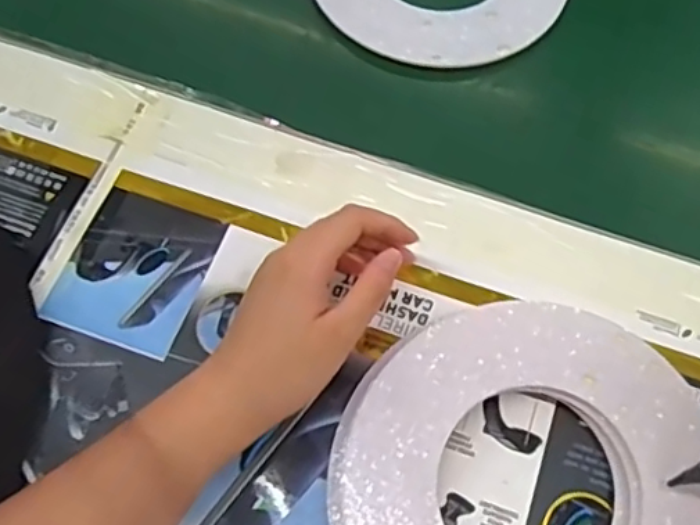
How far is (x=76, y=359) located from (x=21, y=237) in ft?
0.28

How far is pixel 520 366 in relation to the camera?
412mm

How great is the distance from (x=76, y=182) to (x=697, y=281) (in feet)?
1.28

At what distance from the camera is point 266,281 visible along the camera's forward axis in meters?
0.41

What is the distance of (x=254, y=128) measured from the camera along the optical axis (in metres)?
0.50

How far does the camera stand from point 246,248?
478mm

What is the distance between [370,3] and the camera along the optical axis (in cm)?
54.8

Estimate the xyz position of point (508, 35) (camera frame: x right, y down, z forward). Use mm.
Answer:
(113, -162, 534)

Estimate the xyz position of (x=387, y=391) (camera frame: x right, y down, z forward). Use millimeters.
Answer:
(21, 66, 410)

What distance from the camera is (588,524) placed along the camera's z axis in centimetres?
40.9

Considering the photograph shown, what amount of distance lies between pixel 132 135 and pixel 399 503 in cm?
28.6

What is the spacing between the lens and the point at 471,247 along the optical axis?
1.564ft

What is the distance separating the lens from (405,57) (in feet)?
1.74

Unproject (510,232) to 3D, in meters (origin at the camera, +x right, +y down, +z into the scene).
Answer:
(0.104, -0.020, 0.486)

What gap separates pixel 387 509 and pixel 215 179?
9.02 inches

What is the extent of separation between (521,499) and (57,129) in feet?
1.21

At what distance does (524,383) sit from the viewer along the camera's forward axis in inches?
16.18

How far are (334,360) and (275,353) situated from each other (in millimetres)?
31
